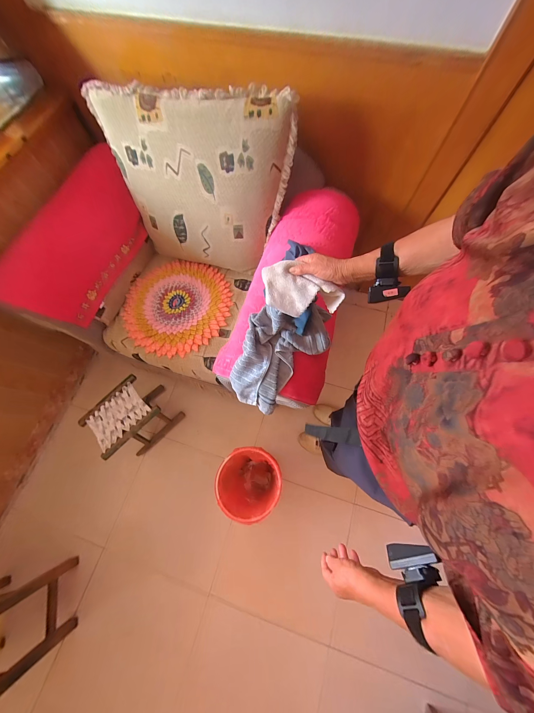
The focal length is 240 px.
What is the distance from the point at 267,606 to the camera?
929mm

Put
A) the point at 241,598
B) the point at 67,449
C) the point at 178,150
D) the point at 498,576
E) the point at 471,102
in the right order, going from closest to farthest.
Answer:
1. the point at 498,576
2. the point at 471,102
3. the point at 178,150
4. the point at 241,598
5. the point at 67,449

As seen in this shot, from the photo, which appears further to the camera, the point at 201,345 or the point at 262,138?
the point at 201,345

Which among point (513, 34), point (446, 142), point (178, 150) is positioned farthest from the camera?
point (178, 150)

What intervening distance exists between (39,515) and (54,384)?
55.1 centimetres

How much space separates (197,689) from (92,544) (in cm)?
67.9

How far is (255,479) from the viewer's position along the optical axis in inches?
39.45

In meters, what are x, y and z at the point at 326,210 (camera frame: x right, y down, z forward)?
(0.190, -0.464, 0.760)

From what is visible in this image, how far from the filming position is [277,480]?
33.89 inches

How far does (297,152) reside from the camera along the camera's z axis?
0.66m

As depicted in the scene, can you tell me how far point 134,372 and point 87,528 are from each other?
26.69 inches

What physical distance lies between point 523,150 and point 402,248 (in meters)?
0.18

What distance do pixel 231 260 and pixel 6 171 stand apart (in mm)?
742

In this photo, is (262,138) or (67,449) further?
(67,449)

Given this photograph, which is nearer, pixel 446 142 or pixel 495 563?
pixel 495 563

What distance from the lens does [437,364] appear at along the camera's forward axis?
200 millimetres

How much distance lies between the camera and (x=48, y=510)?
1.03 metres

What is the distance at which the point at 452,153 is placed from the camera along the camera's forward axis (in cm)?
64.3

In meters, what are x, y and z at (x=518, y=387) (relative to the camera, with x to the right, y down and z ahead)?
(0.139, 0.017, 0.132)

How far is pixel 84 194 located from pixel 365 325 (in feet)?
4.34

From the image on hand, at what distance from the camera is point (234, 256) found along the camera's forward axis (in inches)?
35.52

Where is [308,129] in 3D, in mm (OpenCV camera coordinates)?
(110, -595, 629)

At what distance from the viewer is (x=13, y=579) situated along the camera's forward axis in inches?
35.97
